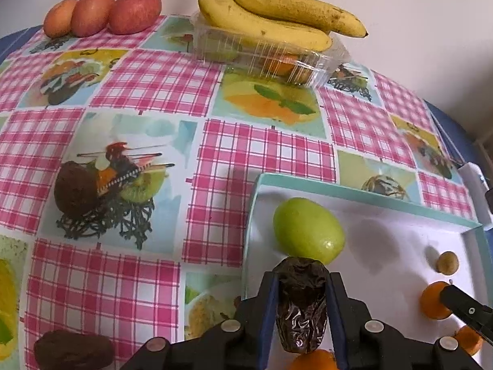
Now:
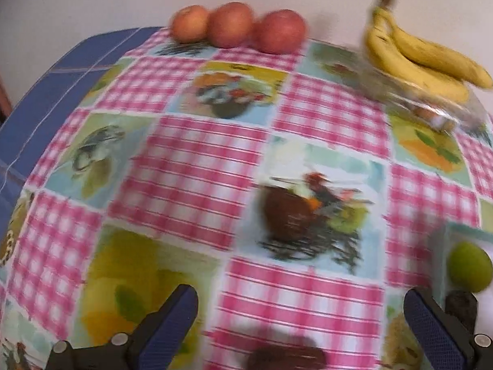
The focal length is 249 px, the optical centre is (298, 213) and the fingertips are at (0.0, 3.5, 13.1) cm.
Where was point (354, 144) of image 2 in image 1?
[167, 107]
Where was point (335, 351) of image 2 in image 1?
[123, 341]
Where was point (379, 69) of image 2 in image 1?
[212, 27]
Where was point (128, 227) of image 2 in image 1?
out of view
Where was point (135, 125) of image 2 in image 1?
out of view
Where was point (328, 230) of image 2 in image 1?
[120, 201]
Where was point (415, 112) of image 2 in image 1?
[261, 68]
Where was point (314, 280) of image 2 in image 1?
[100, 258]
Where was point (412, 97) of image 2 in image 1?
[253, 50]
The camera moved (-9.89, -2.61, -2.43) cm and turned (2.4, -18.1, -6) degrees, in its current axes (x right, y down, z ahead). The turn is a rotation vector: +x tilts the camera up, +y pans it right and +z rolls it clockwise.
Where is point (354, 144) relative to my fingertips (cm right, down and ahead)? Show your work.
Match in image 1: (167, 107)
Lens distortion: too large to triangulate
Depth by eye ≈ 23.8 cm
Right of the camera ≈ 5.6 cm
Down from the camera ≈ -6.8 cm
Offset = (right, down, depth) − fingertips = (5.6, -6.8, 23.8) − (0.0, 3.5, 13.1) = (5.6, -10.3, 10.7) cm
Between the fingers? no
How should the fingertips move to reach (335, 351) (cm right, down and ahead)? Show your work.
Match in image 1: (123, 341)
Lens distortion: too large to triangulate
Depth by eye ≈ 15.8 cm
Right of the camera ≈ 2.6 cm
Down from the camera ≈ 10.0 cm
Offset = (right, down, depth) − fingertips = (2.6, 10.0, 15.8) − (0.0, 3.5, 13.1) = (2.6, 6.5, 2.7) cm
Between the fingers? no
